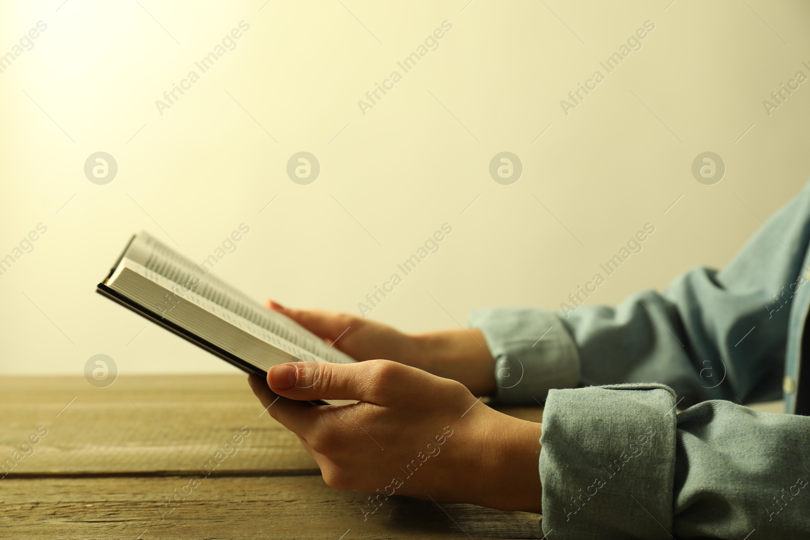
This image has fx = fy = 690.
- What distance is the open book located at (208,310) from the camera at? Tell me briefly.
- 43.0 cm from the camera.
